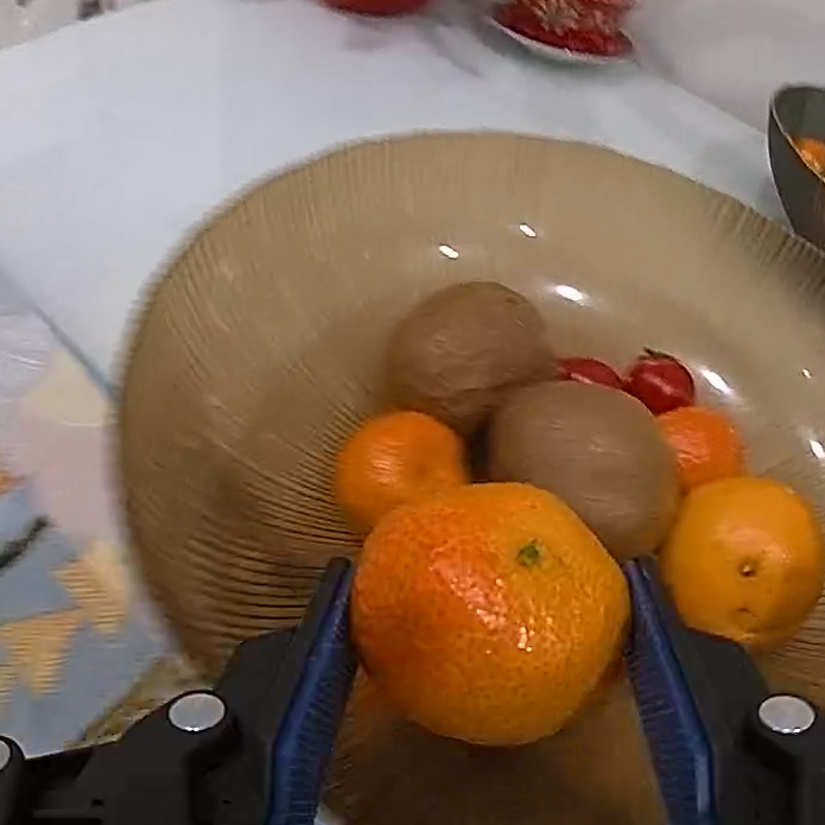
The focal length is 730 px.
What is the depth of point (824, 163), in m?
0.421
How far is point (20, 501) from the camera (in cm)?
19.1
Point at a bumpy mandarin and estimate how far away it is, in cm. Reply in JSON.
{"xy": [489, 609], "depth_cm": 9.9}
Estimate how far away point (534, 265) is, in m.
0.294
